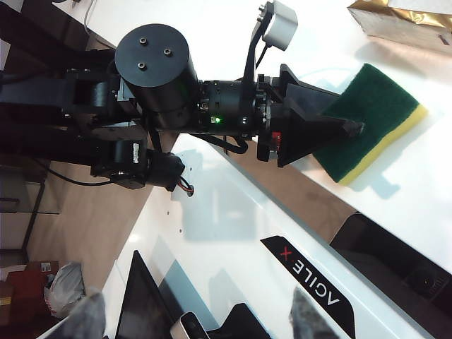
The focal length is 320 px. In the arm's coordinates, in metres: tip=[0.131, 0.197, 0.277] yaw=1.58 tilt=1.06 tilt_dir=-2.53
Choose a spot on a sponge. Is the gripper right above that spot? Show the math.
Sponge: at (374, 119)
Spot straight below the gripper: (442, 271)
Error right in the image ≈ -0.032 m
Error up in the image ≈ 0.135 m
Image right, in the arm's axes = (cos(yaw), sin(yaw)) = (cos(1.58), sin(1.58)) = (-0.009, 1.000)
Image up, in the arm's axes = (-sin(yaw), cos(yaw)) = (-1.000, -0.009)
Move = error right * image right + error up * image up = -0.032 * (-0.009, 1.000) + 0.135 * (-1.000, -0.009) = (-0.135, -0.033) m
Target = tip + move = (0.131, 0.197) + (-0.135, -0.033) = (-0.004, 0.164) m
Length of the move = sqrt((-0.135)^2 + (-0.033)^2) = 0.139 m
Lined up (within 0.02 m)? 0.139 >= 0.02, so no
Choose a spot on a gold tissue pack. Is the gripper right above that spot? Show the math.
Gold tissue pack: at (402, 21)
Spot straight below the gripper: (442, 271)
Error right in the image ≈ 0.010 m (measured parallel to the ground, though from here the point appears left of the landing spot)
Error up in the image ≈ 0.205 m
Image right, in the arm's axes = (cos(yaw), sin(yaw)) = (cos(1.58), sin(1.58)) = (-0.009, 1.000)
Image up, in the arm's axes = (-sin(yaw), cos(yaw)) = (-1.000, -0.009)
Move = error right * image right + error up * image up = 0.010 * (-0.009, 1.000) + 0.205 * (-1.000, -0.009) = (-0.205, 0.008) m
Target = tip + move = (0.131, 0.197) + (-0.205, 0.008) = (-0.074, 0.205) m
Length of the move = sqrt((-0.205)^2 + 0.008^2) = 0.205 m
Lined up (within 0.02 m)? 0.205 >= 0.02, so no
